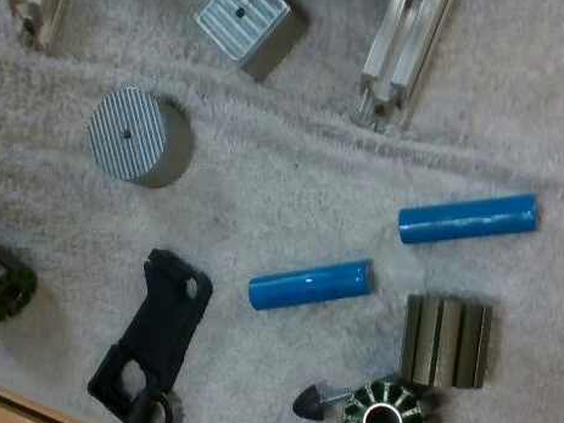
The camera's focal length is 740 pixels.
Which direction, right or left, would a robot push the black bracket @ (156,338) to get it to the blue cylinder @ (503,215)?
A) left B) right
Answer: B
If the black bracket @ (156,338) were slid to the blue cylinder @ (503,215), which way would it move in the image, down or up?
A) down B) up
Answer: B
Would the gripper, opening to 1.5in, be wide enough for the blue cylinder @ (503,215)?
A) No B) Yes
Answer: B
